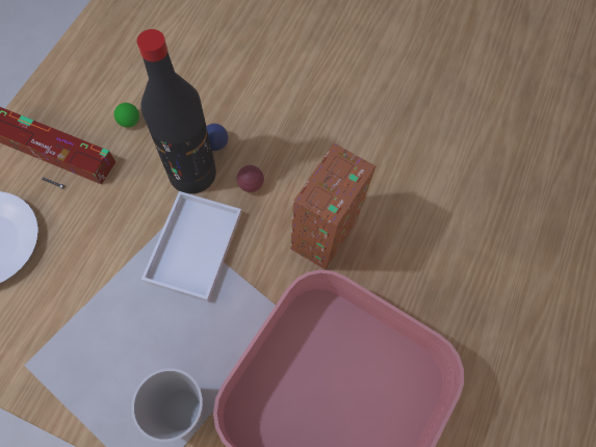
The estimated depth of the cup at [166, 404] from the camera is 70.9 cm.
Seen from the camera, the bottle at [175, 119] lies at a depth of 66.0 cm.
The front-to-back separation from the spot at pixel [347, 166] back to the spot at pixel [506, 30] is 32.1 cm.
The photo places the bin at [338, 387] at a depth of 72.6 cm.
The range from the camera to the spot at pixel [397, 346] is 75.1 cm.
